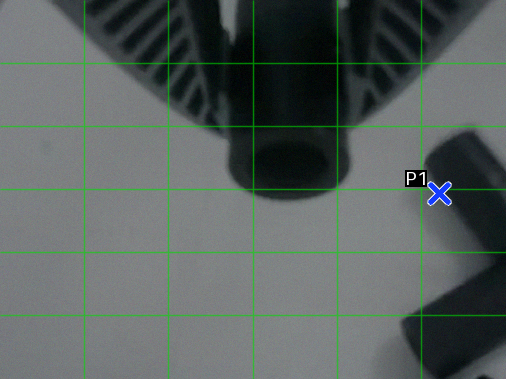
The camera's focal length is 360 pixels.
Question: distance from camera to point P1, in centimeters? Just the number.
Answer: 22.1

